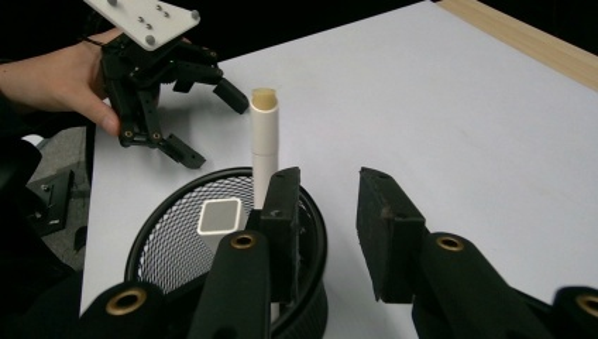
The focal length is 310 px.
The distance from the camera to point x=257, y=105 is 5 inches.
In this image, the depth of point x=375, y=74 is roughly 15 inches.
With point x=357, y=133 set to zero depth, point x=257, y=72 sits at 4 inches.
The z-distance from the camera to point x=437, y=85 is 14 inches.
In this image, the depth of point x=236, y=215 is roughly 6 inches.
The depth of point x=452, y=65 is 14 inches.
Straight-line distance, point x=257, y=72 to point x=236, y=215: 12 inches.
